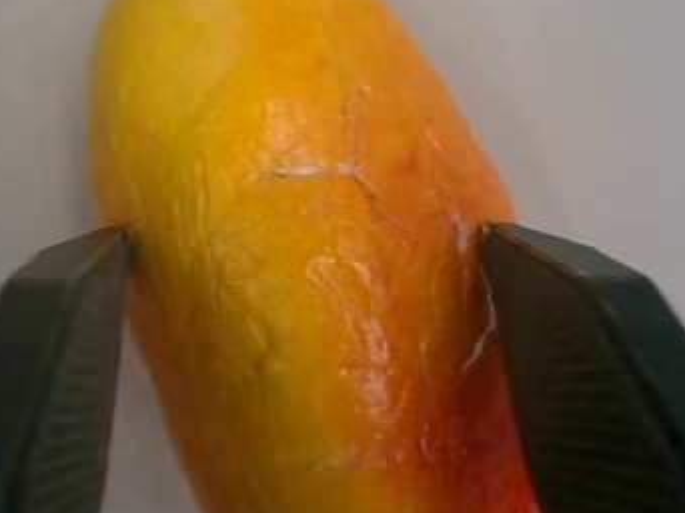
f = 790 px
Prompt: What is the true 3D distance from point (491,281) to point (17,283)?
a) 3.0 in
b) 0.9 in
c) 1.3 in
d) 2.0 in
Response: d)

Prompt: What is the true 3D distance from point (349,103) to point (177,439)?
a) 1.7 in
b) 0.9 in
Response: a)

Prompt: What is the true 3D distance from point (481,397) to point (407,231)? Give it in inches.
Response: 0.8 in

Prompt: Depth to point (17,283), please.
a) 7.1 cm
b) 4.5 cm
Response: a)

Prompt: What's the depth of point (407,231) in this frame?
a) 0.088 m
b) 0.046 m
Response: a)

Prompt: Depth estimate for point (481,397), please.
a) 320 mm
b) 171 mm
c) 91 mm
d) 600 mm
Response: c)

